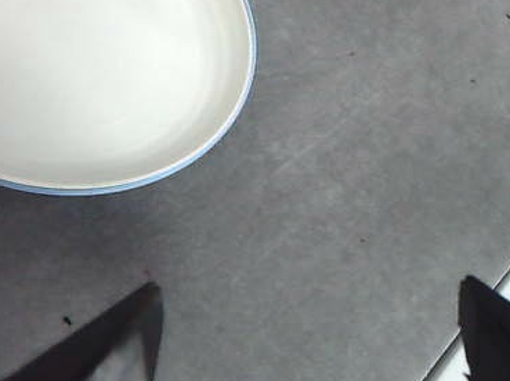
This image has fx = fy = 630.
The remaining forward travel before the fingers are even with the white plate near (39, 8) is 9 inches.
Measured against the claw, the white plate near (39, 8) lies left.
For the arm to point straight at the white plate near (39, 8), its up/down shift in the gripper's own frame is 1 inch up.
